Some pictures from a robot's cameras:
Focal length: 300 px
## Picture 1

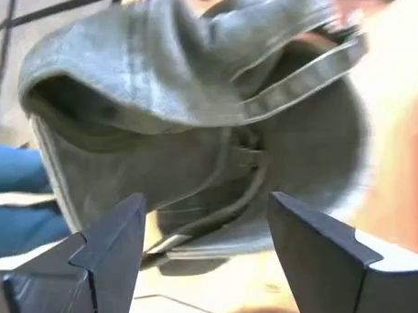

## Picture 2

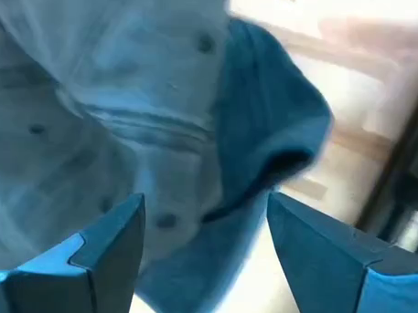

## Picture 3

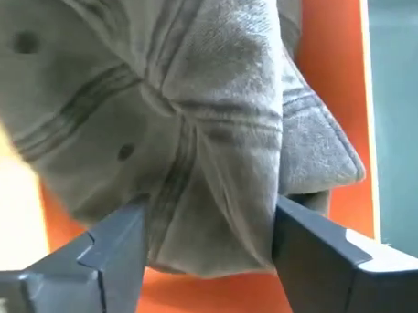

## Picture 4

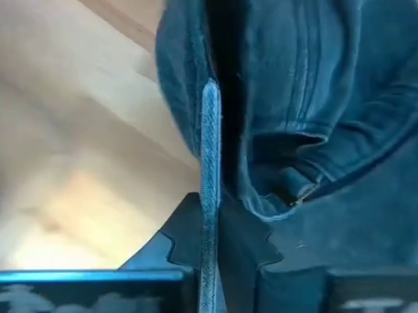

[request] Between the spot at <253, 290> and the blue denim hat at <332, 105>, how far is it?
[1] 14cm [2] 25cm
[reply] [1] 14cm
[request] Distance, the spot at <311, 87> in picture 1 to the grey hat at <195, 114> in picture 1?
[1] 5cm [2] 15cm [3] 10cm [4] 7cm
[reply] [4] 7cm
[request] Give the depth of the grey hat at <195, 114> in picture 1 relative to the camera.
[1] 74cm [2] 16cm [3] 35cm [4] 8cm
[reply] [2] 16cm
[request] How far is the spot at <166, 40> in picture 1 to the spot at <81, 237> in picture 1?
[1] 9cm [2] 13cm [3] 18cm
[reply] [2] 13cm
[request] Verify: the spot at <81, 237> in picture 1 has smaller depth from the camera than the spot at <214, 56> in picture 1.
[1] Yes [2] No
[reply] [1] Yes
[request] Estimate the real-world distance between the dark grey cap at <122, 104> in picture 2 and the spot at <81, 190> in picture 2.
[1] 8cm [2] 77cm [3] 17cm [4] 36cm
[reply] [1] 8cm
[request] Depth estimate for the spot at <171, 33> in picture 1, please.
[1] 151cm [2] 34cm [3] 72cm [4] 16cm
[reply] [4] 16cm
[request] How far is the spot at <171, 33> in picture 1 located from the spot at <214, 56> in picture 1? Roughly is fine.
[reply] 3cm
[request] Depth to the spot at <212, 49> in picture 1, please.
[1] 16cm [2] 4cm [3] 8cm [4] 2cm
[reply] [1] 16cm
